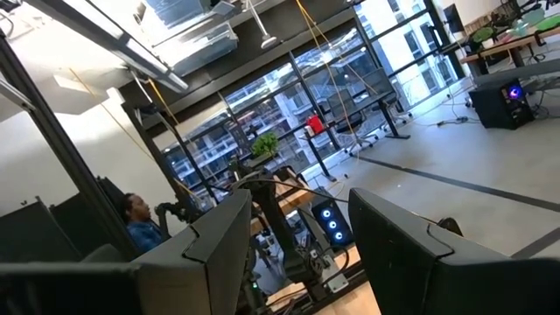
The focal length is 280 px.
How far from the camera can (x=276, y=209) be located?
75.8 centimetres

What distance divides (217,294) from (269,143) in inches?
94.16

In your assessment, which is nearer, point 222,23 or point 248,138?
point 222,23

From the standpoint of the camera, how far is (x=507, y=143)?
2821 mm

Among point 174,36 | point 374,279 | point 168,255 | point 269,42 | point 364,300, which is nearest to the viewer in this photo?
point 168,255

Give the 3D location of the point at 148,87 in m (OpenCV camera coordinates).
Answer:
(-1.940, -1.008, 4.248)

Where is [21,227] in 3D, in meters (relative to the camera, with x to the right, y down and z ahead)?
(-2.359, 0.659, 2.598)

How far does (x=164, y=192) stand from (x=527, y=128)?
4.202 m

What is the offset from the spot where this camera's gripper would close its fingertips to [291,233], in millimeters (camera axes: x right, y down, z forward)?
(27, 196, 681)

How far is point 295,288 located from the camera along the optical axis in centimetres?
91.0

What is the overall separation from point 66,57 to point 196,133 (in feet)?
5.954

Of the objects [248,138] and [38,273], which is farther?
[248,138]

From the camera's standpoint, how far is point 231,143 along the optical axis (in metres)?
4.444

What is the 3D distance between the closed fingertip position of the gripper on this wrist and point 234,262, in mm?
39

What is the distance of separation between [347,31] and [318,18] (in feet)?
1.669

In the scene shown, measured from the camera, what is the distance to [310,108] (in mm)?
4514

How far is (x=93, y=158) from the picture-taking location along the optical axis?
11.881 ft

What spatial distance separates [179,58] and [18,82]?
3.190m

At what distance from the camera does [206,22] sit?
320.6cm

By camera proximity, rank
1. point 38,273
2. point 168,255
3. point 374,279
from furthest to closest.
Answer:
point 374,279 → point 168,255 → point 38,273

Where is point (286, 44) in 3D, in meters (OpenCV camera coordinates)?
(0.127, -1.701, 4.362)

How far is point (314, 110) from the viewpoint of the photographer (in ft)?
14.835

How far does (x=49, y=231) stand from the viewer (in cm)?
276.3

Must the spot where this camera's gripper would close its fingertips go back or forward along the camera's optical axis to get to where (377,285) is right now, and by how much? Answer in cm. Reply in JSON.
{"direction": "back", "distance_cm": 1.8}

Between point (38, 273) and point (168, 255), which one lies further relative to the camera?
point (168, 255)

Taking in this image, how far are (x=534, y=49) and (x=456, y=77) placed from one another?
1.689 meters

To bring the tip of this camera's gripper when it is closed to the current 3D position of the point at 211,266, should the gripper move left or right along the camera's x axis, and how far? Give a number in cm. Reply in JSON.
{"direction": "left", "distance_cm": 2.5}
